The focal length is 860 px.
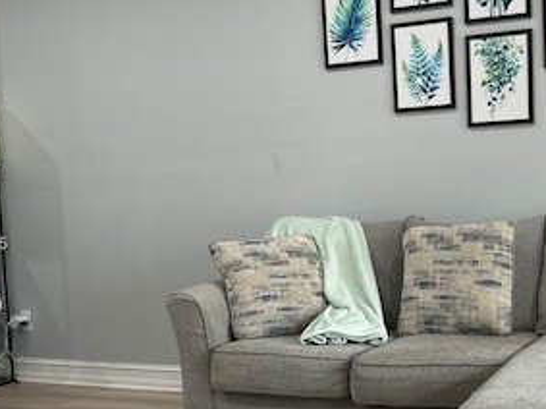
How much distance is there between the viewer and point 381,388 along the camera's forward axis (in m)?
2.89

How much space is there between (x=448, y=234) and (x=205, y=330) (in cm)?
102

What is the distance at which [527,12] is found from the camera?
11.7 feet

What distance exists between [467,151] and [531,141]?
0.28 metres

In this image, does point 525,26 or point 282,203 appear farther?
point 282,203

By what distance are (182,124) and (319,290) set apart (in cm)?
139

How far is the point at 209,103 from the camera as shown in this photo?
4.40 metres

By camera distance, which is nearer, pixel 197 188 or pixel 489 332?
pixel 489 332

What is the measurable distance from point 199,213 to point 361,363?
172cm

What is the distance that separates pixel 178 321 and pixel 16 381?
6.75ft

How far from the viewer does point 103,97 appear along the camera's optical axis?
4.73m

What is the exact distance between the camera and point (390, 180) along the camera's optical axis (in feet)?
12.8

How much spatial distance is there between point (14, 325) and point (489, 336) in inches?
117

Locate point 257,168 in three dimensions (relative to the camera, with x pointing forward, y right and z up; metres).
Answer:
(4.26, -0.07, 0.17)

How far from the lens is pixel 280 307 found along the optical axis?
343 centimetres

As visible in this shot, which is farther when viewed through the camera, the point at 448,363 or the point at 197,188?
the point at 197,188

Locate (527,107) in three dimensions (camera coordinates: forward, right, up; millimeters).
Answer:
(3563, 1079, 415)

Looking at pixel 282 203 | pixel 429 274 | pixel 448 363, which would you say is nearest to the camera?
pixel 448 363

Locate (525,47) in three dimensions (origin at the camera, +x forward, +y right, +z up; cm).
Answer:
(356, 107, 66)

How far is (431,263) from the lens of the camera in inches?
131

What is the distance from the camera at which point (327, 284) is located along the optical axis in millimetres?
3528

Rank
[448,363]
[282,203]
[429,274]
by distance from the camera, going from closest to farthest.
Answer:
[448,363] < [429,274] < [282,203]

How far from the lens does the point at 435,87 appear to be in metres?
3.77
